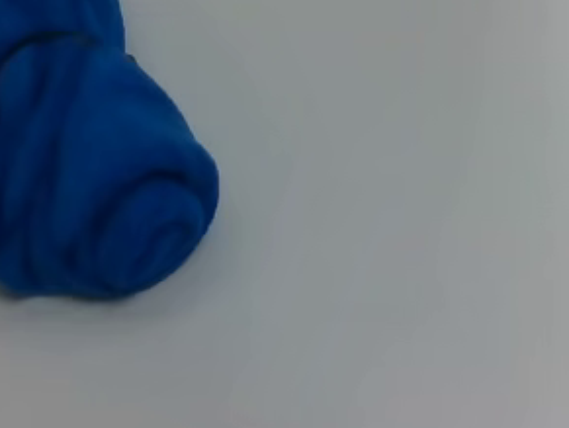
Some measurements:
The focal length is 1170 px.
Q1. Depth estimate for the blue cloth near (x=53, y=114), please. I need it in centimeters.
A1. about 36.0 cm

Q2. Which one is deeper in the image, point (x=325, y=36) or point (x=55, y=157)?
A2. point (x=325, y=36)

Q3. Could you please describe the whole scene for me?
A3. A bundled or rolled piece of soft fabric in deep blue sits at the left edge of the view, partly cut off by the frame. The rest of the picture is a plain, pale grey area with nothing else on it.

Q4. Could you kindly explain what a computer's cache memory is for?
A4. It keeps frequently used data close to the processor so that it can be reached more quickly.

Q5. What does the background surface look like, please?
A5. It is a plain, smooth, light grey surface.

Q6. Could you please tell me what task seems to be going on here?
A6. Possibly handling or folding fabric

